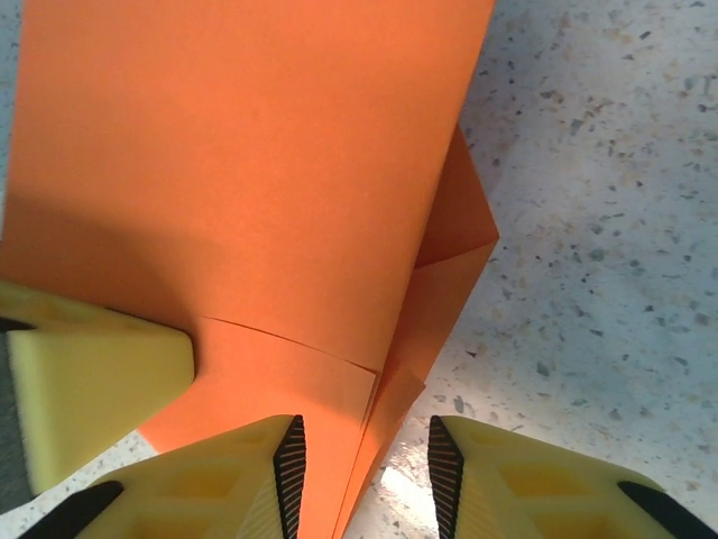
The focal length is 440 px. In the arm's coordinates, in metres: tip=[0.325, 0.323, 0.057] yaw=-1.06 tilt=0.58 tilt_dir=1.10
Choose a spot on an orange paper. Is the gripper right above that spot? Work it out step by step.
Orange paper: pixel (228, 162)
Going straight down, the gripper lands at: (402, 402)
Offset right in the picture ≈ -0.030 m
Offset up in the picture ≈ 0.061 m
Picture right, in the arm's axes = (cos(yaw), sin(yaw)) = (cos(-1.06), sin(-1.06)) = (0.489, -0.872)
Picture up, in the arm's axes = (-sin(yaw), cos(yaw)) = (0.872, 0.489)
Move = offset right * picture right + offset up * picture up = -0.030 * (0.489, -0.872) + 0.061 * (0.872, 0.489) = (0.039, 0.056) m
New position = tip + move = (0.325, 0.323) + (0.039, 0.056) = (0.364, 0.379) m
Distance to move = sqrt(0.039^2 + 0.056^2) = 0.068 m
Lined up (within 0.02 m)? 0.068 >= 0.02, so no
